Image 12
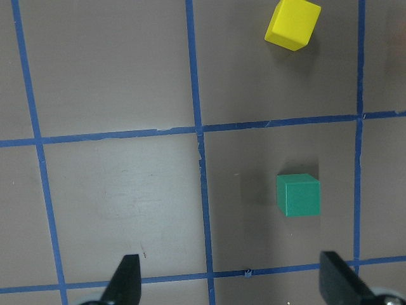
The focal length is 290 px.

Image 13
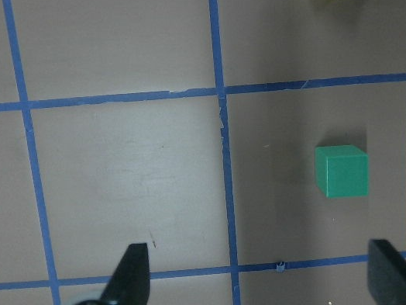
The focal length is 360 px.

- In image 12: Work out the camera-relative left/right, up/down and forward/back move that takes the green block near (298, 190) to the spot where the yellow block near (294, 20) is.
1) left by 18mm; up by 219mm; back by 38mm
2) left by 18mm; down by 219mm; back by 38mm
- 1
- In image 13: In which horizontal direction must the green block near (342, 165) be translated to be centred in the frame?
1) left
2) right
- 1
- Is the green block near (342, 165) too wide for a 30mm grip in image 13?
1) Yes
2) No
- 1
